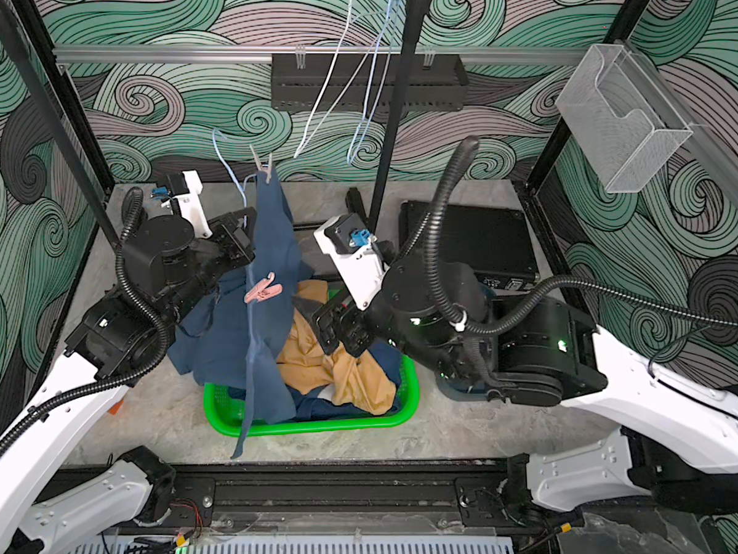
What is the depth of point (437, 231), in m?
0.296
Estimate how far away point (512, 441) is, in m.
0.817
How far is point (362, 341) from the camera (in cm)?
46.9
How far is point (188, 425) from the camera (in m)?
0.833
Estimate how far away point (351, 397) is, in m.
0.797
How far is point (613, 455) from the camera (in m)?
0.512
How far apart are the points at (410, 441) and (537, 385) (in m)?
0.535
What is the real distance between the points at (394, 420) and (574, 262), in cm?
67.1
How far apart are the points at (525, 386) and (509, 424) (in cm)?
59.0
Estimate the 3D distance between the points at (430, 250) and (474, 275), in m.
0.064
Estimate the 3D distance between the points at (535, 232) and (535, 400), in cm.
89.3
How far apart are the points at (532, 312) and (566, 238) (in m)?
0.920
